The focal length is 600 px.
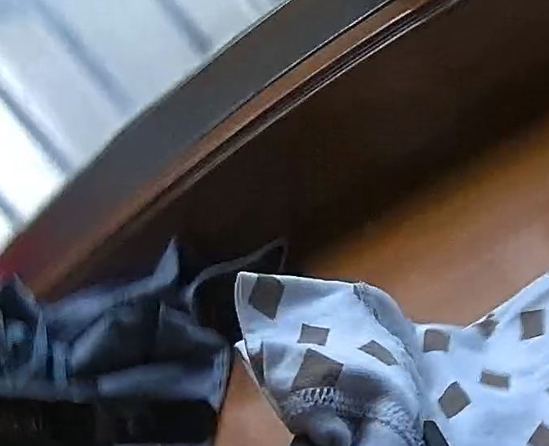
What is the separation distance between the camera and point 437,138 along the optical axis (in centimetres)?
34.2

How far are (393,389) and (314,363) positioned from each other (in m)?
0.02

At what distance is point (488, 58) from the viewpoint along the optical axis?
0.32 metres

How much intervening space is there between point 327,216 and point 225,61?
16.8 cm

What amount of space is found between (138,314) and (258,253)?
0.278ft

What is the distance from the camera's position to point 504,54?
1.045 feet

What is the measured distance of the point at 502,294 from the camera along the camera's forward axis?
0.700 feet

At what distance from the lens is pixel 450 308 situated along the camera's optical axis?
0.754 feet

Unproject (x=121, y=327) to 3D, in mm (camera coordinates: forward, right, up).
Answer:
(349, -92, -59)

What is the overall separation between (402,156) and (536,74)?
9.3 cm

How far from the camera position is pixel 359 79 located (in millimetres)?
335

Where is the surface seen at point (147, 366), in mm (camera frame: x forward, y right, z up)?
(350, -77, -83)

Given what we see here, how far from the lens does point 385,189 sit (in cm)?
35.9

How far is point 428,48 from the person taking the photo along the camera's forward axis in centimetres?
32.3

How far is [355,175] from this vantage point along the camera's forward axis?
0.36 metres

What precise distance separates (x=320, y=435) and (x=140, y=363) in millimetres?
262

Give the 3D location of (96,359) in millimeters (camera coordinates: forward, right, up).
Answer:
(341, -106, -77)
